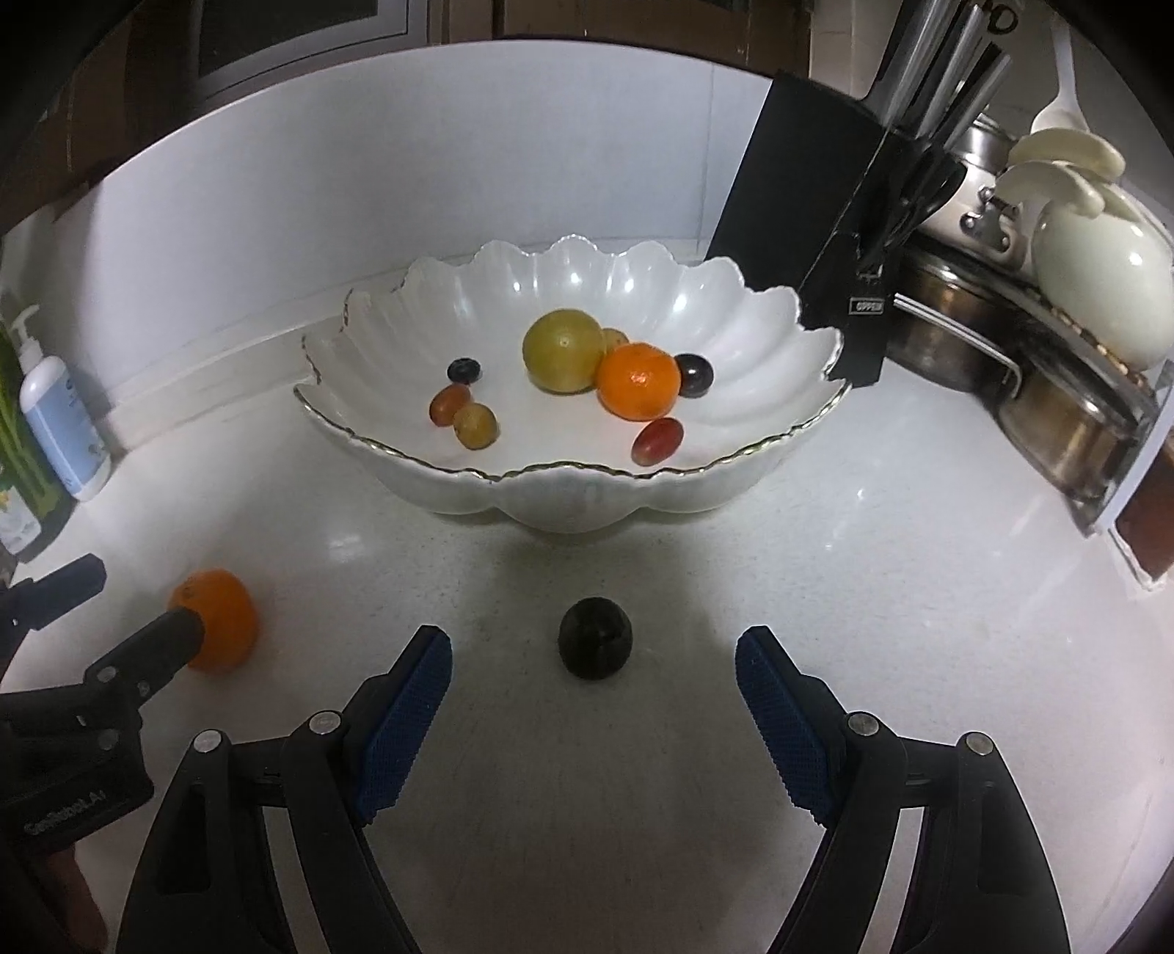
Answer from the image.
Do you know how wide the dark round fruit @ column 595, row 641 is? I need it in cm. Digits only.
2.5
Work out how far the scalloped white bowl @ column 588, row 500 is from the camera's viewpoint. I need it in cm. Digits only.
13.8
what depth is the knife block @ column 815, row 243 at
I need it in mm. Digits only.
230
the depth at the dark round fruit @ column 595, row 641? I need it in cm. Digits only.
14.1
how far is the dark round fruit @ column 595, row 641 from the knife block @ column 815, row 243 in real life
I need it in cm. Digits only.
27.0
